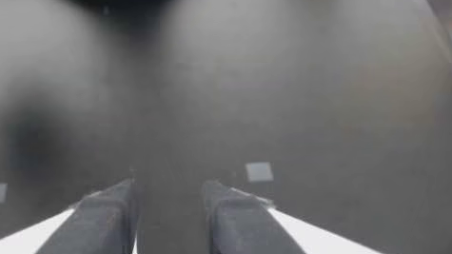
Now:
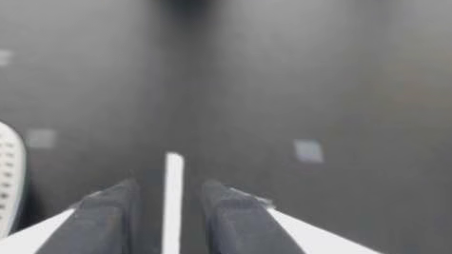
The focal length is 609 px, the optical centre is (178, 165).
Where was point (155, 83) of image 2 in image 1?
[103, 123]
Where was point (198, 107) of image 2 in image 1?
[148, 143]
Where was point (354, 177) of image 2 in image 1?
[308, 195]
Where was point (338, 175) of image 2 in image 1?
[292, 195]
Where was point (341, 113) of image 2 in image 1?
[290, 132]
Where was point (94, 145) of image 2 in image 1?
[46, 193]
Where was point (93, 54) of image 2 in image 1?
[40, 102]
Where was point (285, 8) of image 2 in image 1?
[228, 33]
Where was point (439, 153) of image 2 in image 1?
[390, 161]
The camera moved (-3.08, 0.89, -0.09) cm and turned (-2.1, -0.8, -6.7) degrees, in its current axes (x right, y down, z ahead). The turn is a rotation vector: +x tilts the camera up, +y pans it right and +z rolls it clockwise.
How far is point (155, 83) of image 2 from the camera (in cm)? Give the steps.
Match in image 1: (103, 123)
Lens distortion: small
Corrected for the turn = (103, 123) rotated by (2.1, 0.8, 6.7) degrees = (118, 93)
Parallax in x = 118 − 155 = -37 px
Pixels from centre = 118 − 178 = -60 px
Depth = (focal length × move right − pixels from centre × move ahead) ÷ parallax = (609 × (-3.08) − (-60) × (-0.09)) ÷ (-37) = (-1875.72 − 5.4) ÷ (-37) = -1881.12 ÷ (-37) = 50.8 cm
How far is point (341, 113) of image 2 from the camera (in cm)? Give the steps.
Match in image 1: (290, 132)
Lens distortion: small
Corrected for the turn = (290, 132) rotated by (2.1, 0.8, 6.7) degrees = (303, 123)
Parallax in x = 303 − 341 = -38 px
Pixels from centre = 303 − 178 = 125 px
Depth = (focal length × move right − pixels from centre × move ahead) ÷ parallax = (609 × (-3.08) − 125 × (-0.09)) ÷ (-38) = (-1875.72 − (-11.25)) ÷ (-38) = -1864.47 ÷ (-38) = 49.1 cm
